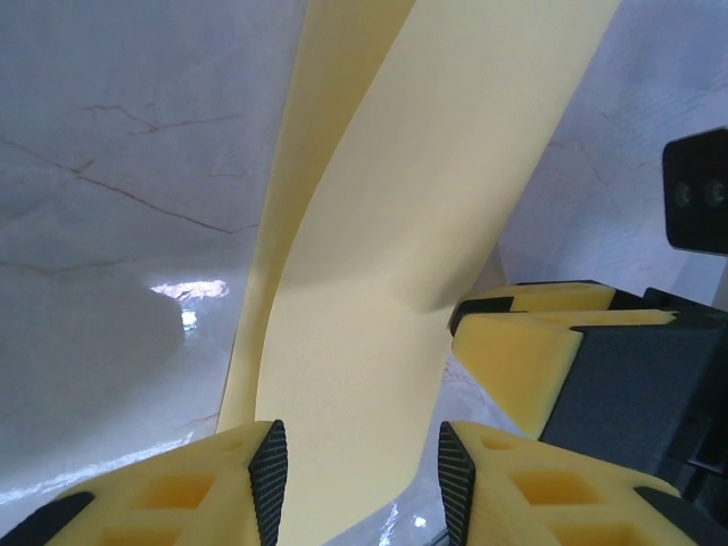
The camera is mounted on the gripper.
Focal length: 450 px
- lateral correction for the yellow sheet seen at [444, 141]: Right.
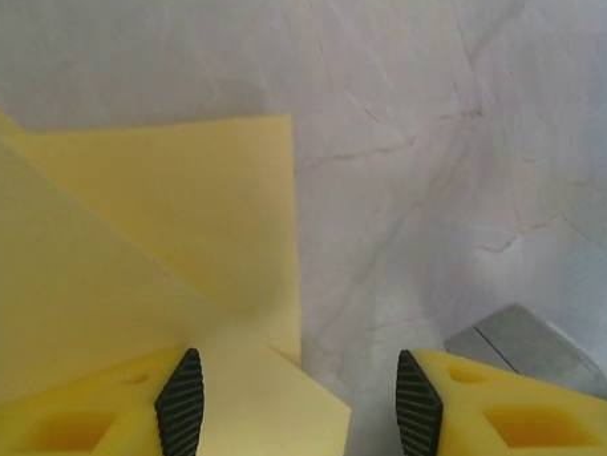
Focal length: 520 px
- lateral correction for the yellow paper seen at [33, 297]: Left.
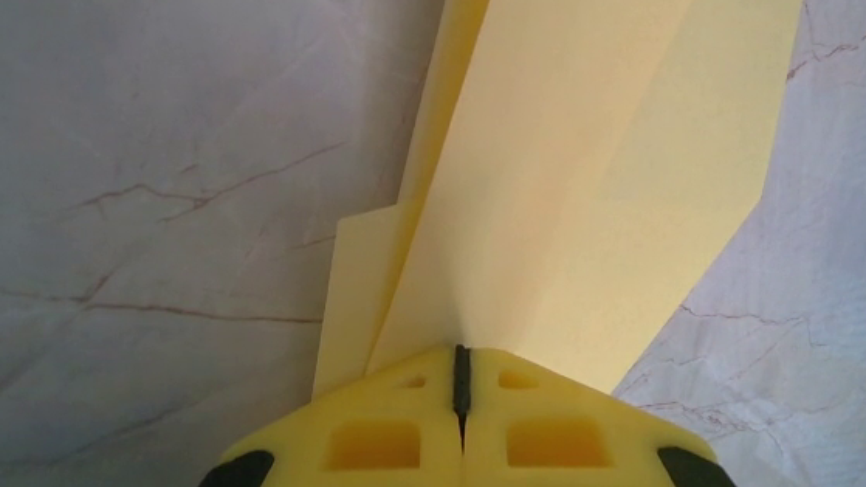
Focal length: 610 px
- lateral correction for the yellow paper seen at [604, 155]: Right.
